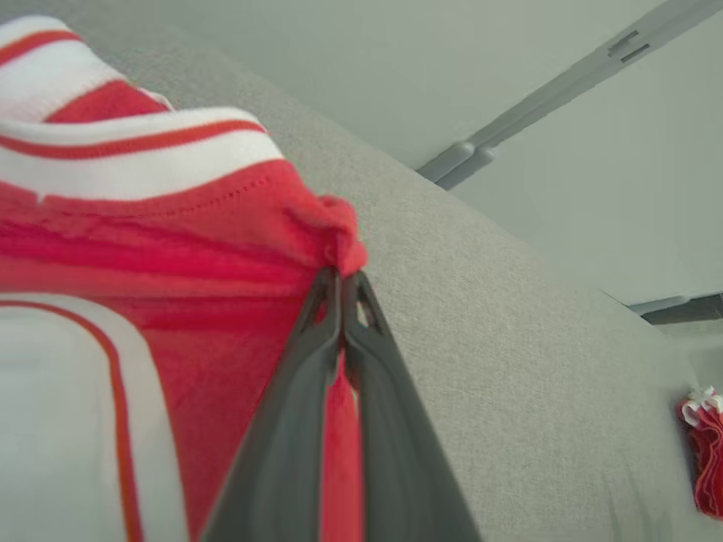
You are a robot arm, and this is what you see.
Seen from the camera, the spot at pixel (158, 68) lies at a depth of 0.20 metres.
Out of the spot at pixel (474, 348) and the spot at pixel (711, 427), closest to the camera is the spot at pixel (474, 348).
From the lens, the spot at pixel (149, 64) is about 0.19 metres away.
